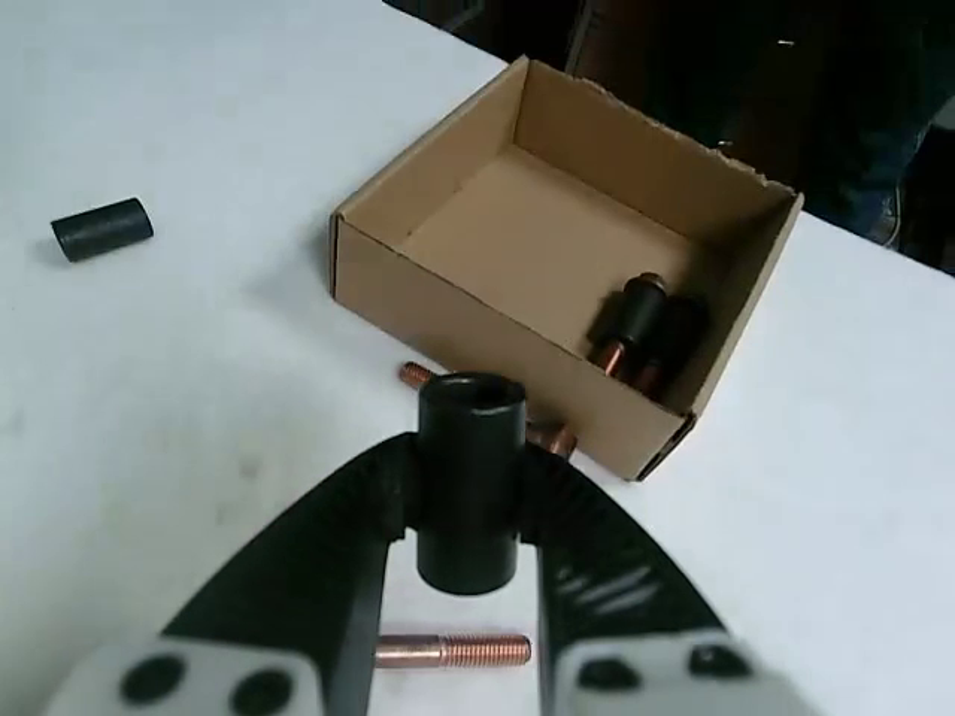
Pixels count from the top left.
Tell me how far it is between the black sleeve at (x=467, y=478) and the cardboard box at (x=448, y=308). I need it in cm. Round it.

15 cm

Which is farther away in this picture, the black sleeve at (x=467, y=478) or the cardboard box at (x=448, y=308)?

the cardboard box

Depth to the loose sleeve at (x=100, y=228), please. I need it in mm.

274 mm

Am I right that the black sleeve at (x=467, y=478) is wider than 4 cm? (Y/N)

N

